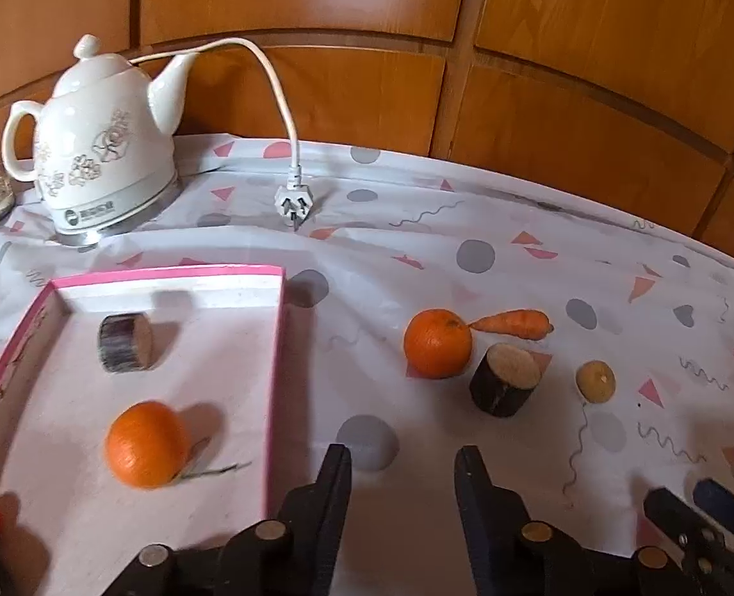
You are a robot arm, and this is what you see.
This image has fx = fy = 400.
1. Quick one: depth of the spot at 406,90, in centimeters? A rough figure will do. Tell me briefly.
The spot at 406,90 sits 38 cm from the camera.
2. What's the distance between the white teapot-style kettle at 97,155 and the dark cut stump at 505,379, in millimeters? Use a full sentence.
Going straight from the white teapot-style kettle at 97,155 to the dark cut stump at 505,379 covers 362 mm.
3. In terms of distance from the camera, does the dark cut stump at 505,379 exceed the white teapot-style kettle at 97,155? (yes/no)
no
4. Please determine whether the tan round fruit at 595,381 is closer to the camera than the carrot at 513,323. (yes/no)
yes
